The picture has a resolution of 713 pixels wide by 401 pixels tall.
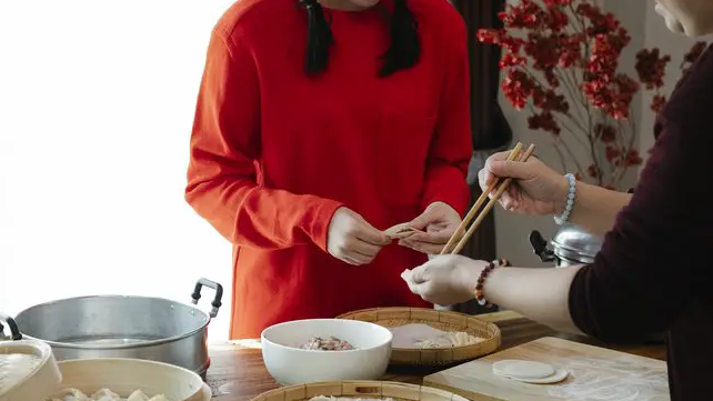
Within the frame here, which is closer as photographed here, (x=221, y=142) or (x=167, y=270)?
(x=221, y=142)

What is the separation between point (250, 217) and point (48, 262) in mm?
1459

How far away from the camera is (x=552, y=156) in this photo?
4.31 metres

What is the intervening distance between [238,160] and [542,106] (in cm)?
152

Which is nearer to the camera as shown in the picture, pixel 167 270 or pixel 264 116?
pixel 264 116

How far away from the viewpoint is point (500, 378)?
176 centimetres

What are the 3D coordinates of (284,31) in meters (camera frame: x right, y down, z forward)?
(-0.15, -0.35, 2.18)

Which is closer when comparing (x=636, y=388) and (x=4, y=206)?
(x=636, y=388)

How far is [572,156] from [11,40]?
7.39ft

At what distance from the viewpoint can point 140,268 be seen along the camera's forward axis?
3.45 metres

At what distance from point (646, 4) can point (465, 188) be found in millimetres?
2446

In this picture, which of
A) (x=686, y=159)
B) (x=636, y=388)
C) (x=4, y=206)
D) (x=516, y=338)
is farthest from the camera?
(x=4, y=206)

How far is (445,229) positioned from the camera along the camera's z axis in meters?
2.06

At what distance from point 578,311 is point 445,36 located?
1.09m

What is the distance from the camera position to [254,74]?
2155 mm

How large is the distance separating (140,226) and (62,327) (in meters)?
1.67

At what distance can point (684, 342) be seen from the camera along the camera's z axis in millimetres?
1382

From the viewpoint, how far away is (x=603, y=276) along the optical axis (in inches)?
53.5

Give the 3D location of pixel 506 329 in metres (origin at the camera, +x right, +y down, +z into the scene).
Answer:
(0.30, 0.26, 2.14)

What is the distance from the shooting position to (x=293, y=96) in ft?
7.10

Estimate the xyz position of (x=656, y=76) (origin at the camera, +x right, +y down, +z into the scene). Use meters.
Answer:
(0.97, -0.40, 3.44)

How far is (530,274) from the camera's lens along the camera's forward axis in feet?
4.99

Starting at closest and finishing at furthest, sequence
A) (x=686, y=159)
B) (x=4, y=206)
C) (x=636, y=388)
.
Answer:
(x=686, y=159), (x=636, y=388), (x=4, y=206)
